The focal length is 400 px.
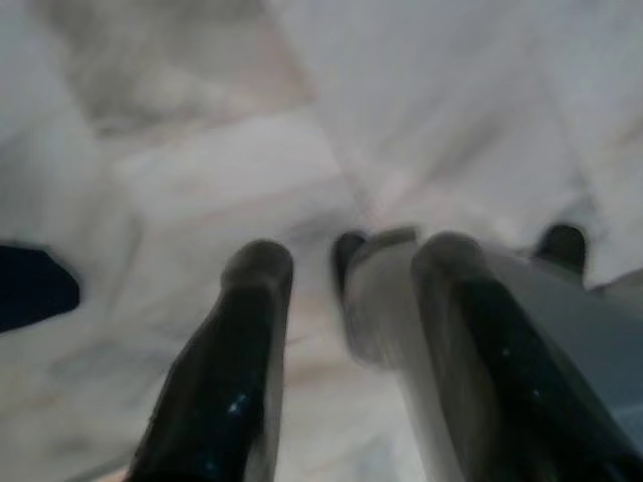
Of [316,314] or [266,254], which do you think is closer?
[266,254]

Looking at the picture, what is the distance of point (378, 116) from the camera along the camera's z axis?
0.56 meters

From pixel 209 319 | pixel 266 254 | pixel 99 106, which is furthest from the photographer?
pixel 99 106

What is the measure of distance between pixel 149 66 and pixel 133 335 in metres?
0.38

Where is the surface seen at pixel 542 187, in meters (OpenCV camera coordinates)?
(0.313, -0.084, 0.576)

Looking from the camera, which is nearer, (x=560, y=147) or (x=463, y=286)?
(x=463, y=286)

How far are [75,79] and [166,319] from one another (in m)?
0.36

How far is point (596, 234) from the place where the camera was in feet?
1.92

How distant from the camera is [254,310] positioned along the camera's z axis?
0.07 meters

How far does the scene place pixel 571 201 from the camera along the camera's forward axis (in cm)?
57.7

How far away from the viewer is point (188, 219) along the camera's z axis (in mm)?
572

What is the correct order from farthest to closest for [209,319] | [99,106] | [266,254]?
1. [99,106]
2. [266,254]
3. [209,319]

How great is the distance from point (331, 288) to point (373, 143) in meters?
0.21

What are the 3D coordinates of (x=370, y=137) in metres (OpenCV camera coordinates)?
(0.066, -0.152, 0.565)

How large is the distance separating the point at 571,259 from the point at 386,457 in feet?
1.31

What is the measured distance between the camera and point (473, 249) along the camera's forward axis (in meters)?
0.09

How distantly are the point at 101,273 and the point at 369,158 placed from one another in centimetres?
41.7

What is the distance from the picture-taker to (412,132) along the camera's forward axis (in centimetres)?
56.5

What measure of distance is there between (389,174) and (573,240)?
0.28m

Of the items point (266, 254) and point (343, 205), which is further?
point (343, 205)

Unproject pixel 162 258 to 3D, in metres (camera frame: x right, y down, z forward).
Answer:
(-0.230, 0.018, 0.578)

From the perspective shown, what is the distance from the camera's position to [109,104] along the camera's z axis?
21.84 inches

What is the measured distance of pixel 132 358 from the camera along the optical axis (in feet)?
1.95
